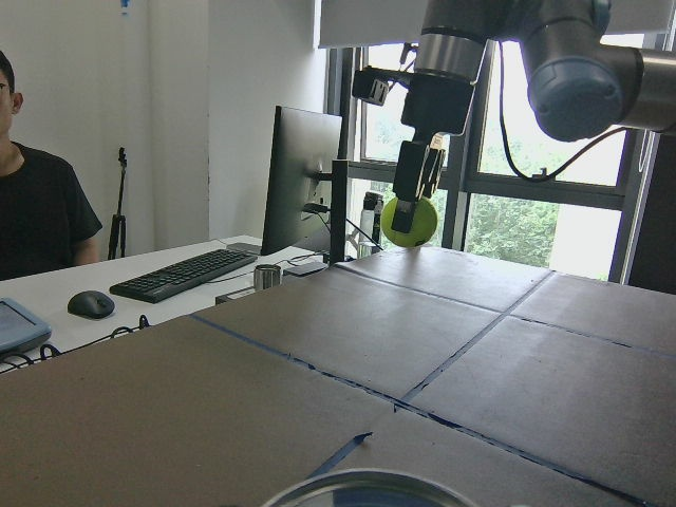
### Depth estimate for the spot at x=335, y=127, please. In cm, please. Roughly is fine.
141 cm

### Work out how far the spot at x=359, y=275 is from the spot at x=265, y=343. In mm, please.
411 mm

